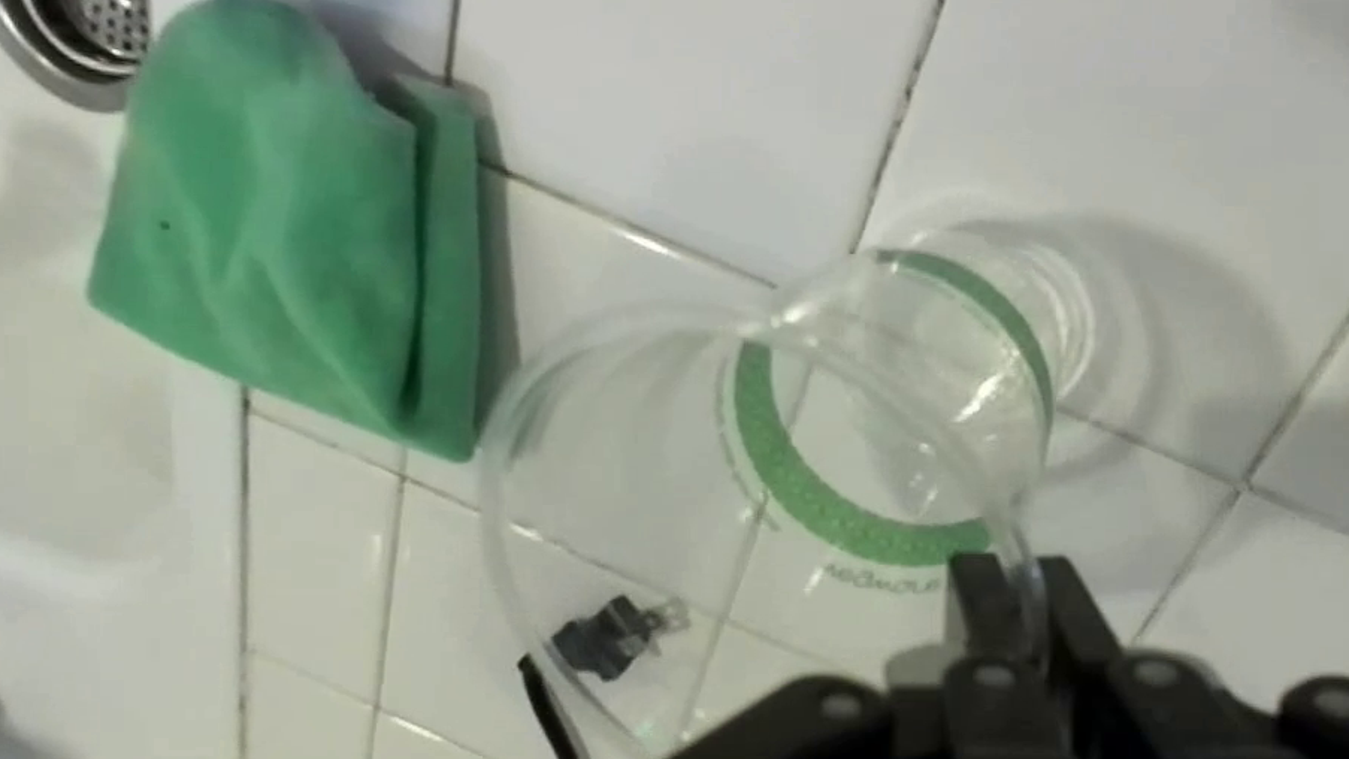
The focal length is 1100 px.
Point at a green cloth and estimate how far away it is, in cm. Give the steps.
Location: (280, 223)
Endpoints: (123, 139), (482, 274)
Span in pixels = sqrt((482 - 123)^2 + (274 - 139)^2) = 384 px
True span ≈ 10.2 cm
Depth = focal length * true span / span in pixels = 1100 * 10.2 / 384 = 29.2 cm
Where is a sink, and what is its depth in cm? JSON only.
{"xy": [9, 417], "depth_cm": 38.0}
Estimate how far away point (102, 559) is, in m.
0.41
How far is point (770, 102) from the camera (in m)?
0.25
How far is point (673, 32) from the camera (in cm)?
25.2
